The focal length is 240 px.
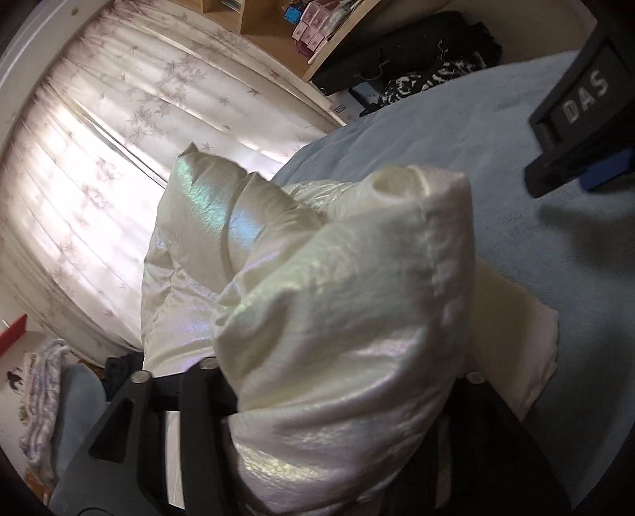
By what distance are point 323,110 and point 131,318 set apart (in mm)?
2104

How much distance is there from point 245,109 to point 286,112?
0.292m

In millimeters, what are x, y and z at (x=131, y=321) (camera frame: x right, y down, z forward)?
(-1447, 532, 1489)

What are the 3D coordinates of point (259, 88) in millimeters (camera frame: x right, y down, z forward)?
(-378, -1143, 1390)

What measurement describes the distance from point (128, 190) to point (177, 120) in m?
0.613

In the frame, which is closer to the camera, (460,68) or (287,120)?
(460,68)

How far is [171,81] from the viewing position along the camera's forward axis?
122.0cm

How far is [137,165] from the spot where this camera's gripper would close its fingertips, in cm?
187.9

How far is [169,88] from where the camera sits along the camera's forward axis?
124.0cm

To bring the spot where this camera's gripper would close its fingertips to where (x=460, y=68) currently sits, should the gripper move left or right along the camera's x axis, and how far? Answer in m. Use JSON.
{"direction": "right", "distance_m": 0.555}

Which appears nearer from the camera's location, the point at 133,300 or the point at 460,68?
the point at 460,68

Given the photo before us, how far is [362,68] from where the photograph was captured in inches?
37.16

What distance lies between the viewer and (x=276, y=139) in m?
1.532

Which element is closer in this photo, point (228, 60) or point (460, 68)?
point (460, 68)

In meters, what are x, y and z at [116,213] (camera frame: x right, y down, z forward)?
(-1.470, -0.301, 1.363)

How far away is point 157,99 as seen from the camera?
1.251m

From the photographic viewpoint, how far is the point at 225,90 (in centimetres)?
135.3

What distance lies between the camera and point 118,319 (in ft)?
4.768

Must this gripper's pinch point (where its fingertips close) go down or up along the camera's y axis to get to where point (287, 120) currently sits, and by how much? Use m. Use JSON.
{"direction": "up", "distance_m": 0.951}

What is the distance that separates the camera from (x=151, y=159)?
136.8 centimetres

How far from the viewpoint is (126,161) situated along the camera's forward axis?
1.307 metres

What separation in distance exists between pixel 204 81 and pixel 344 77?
1.003 metres

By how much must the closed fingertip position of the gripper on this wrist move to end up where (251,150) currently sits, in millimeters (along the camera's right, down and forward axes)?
(-430, -741, 1397)

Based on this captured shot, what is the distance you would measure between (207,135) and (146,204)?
65.1cm

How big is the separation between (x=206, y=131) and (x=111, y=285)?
1374 mm
